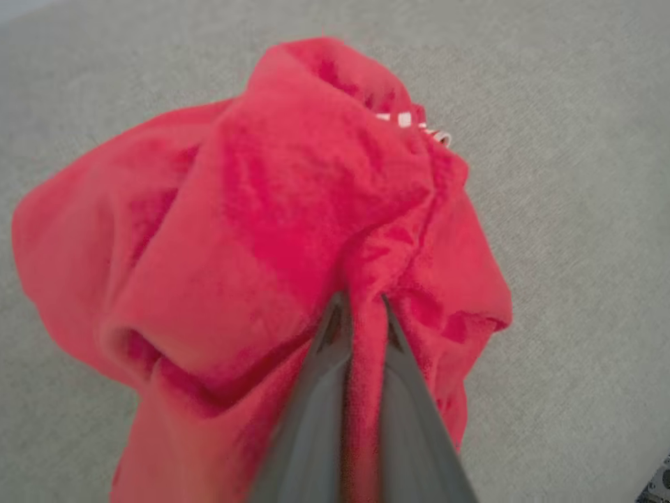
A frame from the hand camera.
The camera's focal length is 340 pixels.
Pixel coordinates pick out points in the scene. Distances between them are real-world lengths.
Between the spot at pixel column 651, row 208 and the spot at pixel column 627, row 384, how far is it? Tell me briefly.
About 12.8 centimetres.
Who's farther from the camera here, the spot at pixel column 477, row 392 or the spot at pixel column 153, row 19? Answer in a sentence.
I'd go with the spot at pixel column 153, row 19.
If you measured straight from the spot at pixel column 521, row 130 to the spot at pixel column 153, row 19 with a ruler, what would you get? Answer in a sentence.
It comes to 25.1 centimetres.
Please give distance of the spot at pixel column 477, row 392 from the spot at pixel column 641, row 255. Tell me briefly.
Roughly 15.8 centimetres.
